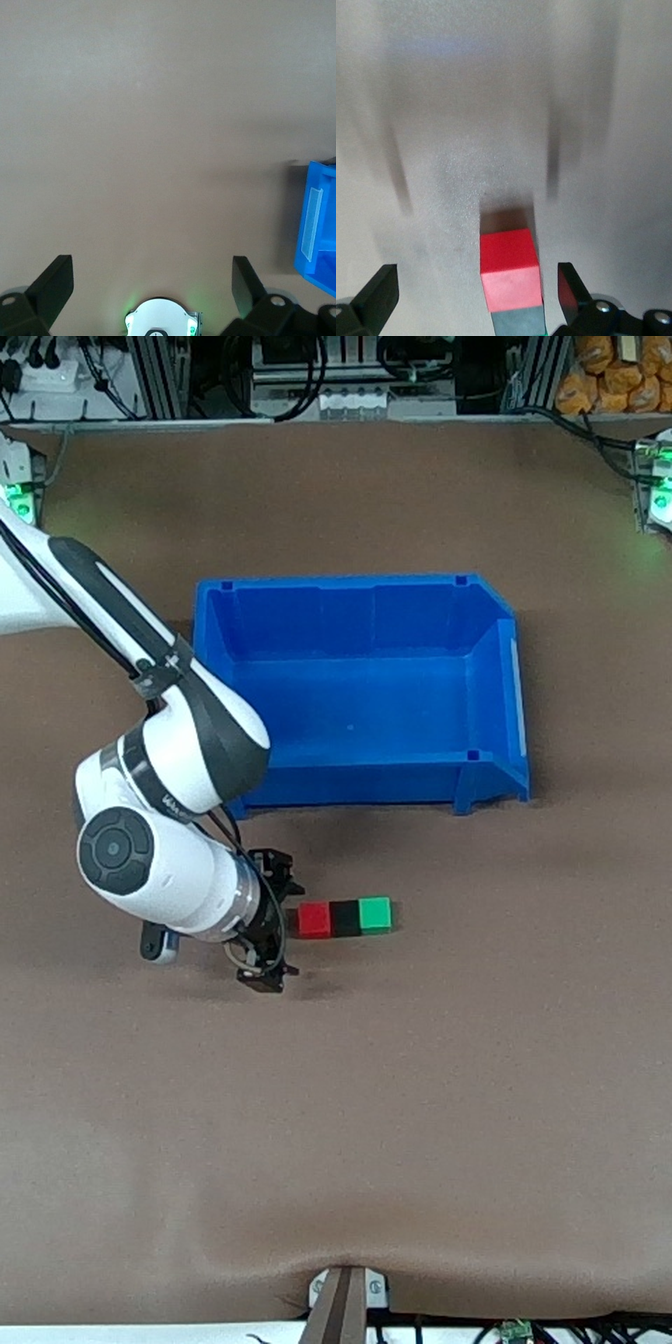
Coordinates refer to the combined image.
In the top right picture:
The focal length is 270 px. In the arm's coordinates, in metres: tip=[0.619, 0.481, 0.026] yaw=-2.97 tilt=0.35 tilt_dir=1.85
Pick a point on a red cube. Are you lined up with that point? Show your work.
Red cube: pixel (509, 269)
Spot straight below the gripper: (478, 265)
Offset right in the picture ≈ 0.019 m
Offset up in the picture ≈ 0.004 m
Picture right, in the arm's axes = (cos(yaw), sin(yaw)) = (cos(-2.97), sin(-2.97)) = (-0.985, -0.171)
Picture up, in the arm's axes = (-sin(yaw), cos(yaw)) = (0.171, -0.985)
Move = offset right × picture right + offset up × picture up = 0.019 × (-0.985, -0.171) + 0.004 × (0.171, -0.985) = (-0.018, -0.007) m
New position = tip + move = (0.619, 0.481) + (-0.018, -0.007) = (0.601, 0.474) m
Distance to move = √((-0.018)² + (-0.007)²) = 0.019 m
Lined up (within 0.02 m)? 0.019 < 0.02, so yes
